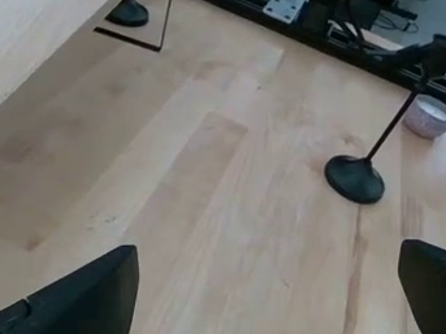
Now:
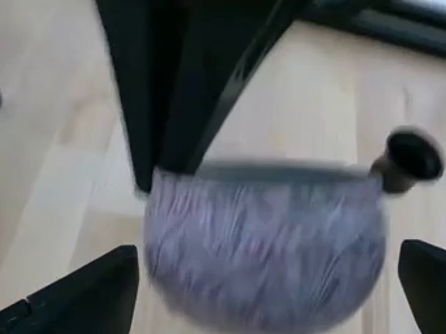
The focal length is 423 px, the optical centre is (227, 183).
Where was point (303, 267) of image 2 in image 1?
out of view
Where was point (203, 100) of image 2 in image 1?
moved
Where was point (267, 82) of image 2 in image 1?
[337, 90]
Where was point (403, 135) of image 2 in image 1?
[443, 39]
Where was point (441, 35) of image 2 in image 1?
out of view
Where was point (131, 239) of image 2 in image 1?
[236, 135]
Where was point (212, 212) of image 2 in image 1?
out of view
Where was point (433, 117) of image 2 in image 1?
out of view
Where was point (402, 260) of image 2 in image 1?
on the gripper
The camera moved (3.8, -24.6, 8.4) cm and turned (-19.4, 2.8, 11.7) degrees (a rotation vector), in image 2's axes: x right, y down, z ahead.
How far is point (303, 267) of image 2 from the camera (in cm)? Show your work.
Match in image 1: out of view, so can't triangulate
Estimated depth ≈ 8.7 cm
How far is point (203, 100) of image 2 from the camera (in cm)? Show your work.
Match in image 1: it moved, so can't triangulate
Estimated depth ≈ 9.7 cm
